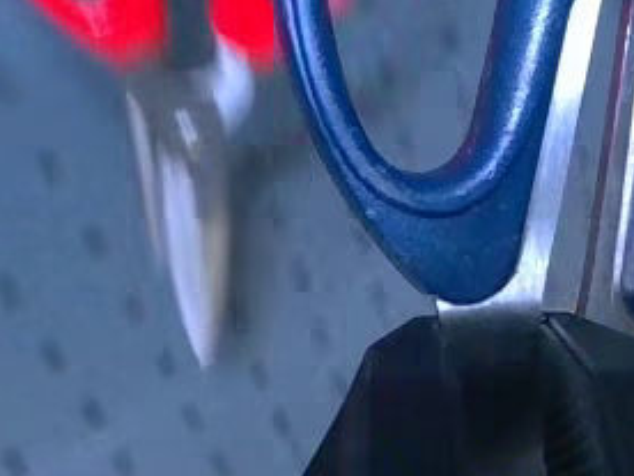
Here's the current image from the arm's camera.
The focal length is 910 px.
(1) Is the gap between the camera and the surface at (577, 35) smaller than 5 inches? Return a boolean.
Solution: True
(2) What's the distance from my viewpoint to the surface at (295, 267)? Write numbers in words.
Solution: Eleven inches.
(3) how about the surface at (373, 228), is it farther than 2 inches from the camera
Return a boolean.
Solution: True
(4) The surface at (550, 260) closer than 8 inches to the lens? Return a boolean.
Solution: True
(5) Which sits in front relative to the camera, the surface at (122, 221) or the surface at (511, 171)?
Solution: The surface at (511, 171).
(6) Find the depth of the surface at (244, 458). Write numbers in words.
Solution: Twelve inches.
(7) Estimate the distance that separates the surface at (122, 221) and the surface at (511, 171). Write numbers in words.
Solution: Seven inches.
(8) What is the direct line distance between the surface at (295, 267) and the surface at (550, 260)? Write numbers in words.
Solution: Seven inches.
